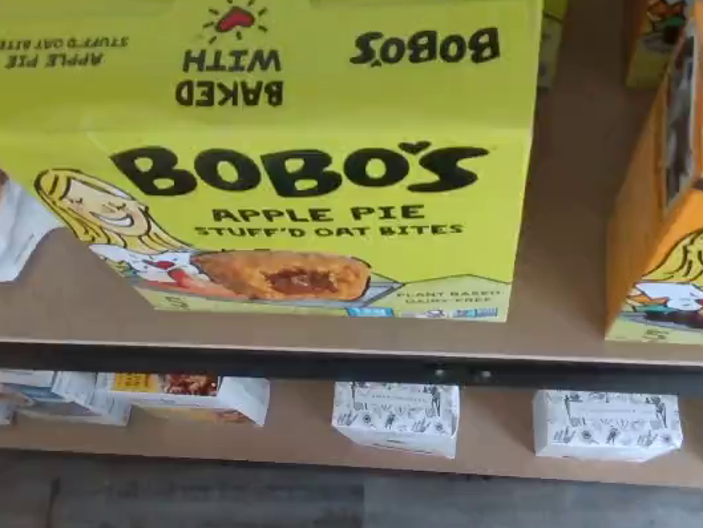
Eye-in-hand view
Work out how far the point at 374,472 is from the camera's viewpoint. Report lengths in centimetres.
99.4 centimetres, roughly.
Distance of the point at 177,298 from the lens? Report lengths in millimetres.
The depth is 333 millimetres.
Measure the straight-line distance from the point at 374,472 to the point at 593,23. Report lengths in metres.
0.731 metres
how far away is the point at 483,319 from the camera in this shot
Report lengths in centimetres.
The camera is 32.9 centimetres from the point at 483,319.
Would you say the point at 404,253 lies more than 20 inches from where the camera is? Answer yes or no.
no
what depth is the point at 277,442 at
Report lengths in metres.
It's roughly 0.960 metres from the lens.
